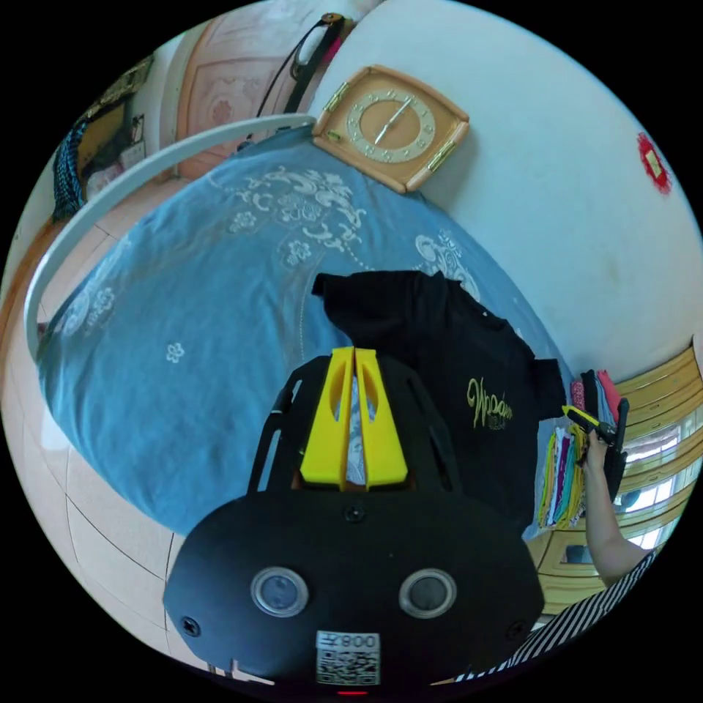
<question>How far is point (x=325, y=238) away from point (x=227, y=466)? (in centimetres) Format: JSON</question>
<answer>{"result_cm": 44.2}</answer>
<question>How far is point (x=209, y=217) away from point (x=218, y=236)? (in centimetres) Format: JSON</question>
<answer>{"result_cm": 6.6}</answer>
<question>How far is point (x=201, y=231) away from point (x=204, y=279)? (in centimetres) Format: JSON</question>
<answer>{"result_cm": 11.9}</answer>
<question>How far into the scene is point (x=325, y=238), counting from the camera? (in centimetres) Format: JSON</question>
<answer>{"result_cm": 39.1}</answer>
